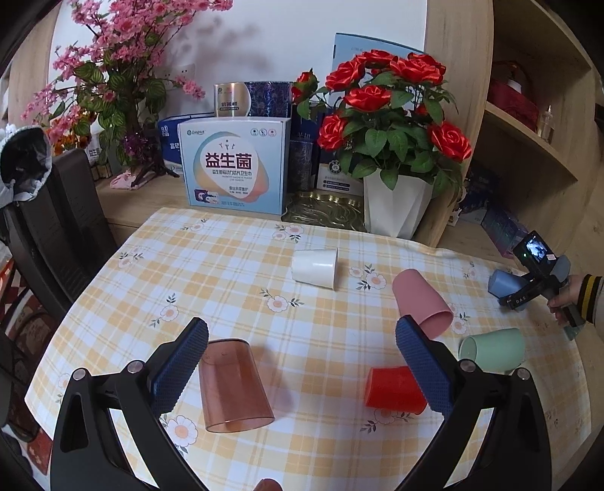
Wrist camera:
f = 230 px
What is the depth value of the pink cup @ column 421, row 301 (inches)?
approx. 11.5 inches
Can you see whether the white cup @ column 315, row 267 or the light blue box @ column 233, row 167 is farther from the camera?
the light blue box
Estimate, in the real 3D scene, the distance from the spot at column 308, row 173 to the pink cup @ column 421, row 301. Give it in inches.
approx. 19.5 inches
